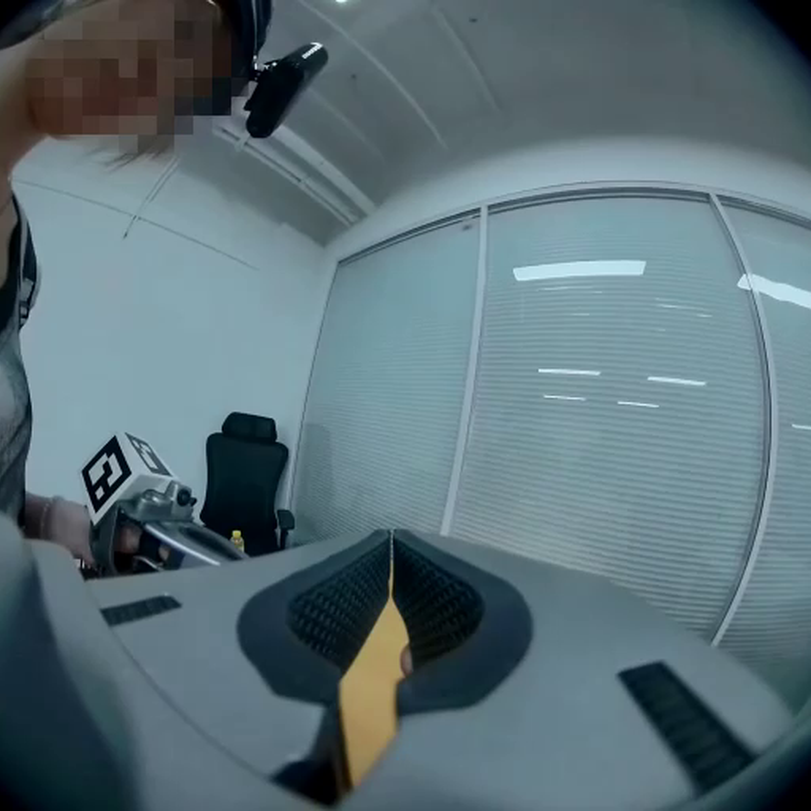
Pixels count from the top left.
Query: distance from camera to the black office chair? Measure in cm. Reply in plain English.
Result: I'd say 136.6 centimetres.
